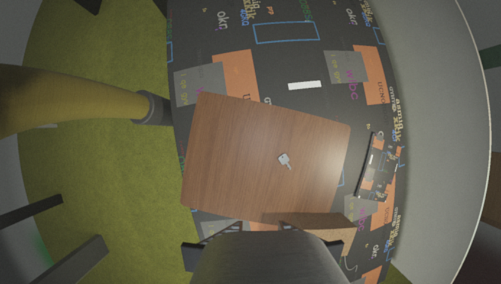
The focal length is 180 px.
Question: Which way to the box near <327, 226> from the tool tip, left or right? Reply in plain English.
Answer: My answer: right.

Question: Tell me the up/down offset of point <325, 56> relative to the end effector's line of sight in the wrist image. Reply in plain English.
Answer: Just 28.0 centimeters up.

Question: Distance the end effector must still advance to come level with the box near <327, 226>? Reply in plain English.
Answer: Roughly 20.4 centimeters ahead of the tips.

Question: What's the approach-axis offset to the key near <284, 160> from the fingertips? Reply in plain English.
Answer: Approx. 28.0 centimeters.

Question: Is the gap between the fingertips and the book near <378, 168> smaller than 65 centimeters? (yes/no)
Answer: Yes

